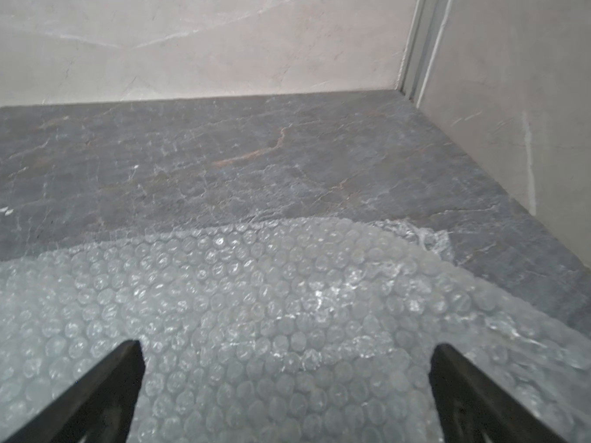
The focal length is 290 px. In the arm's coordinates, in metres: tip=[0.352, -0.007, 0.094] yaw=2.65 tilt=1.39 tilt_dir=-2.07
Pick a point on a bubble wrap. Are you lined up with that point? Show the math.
Bubble wrap: at (249, 312)
Spot straight below the gripper: (290, 438)
Offset right in the picture ≈ -0.028 m
Offset up in the picture ≈ 0.060 m
Picture right, in the arm's axes = (cos(yaw), sin(yaw)) = (cos(2.65), sin(2.65)) = (-0.882, 0.472)
Picture up, in the arm's axes = (-sin(yaw), cos(yaw)) = (-0.472, -0.882)
Move = offset right × picture right + offset up × picture up = -0.028 × (-0.882, 0.472) + 0.060 × (-0.472, -0.882) = (-0.004, -0.066) m
Goal = tip + move = (0.352, -0.007) + (-0.004, -0.066) = (0.348, -0.073) m
Length of the move = √((-0.004)² + (-0.066)²) = 0.066 m
Lined up (within 0.02 m)? 0.066 ≥ 0.02, so no
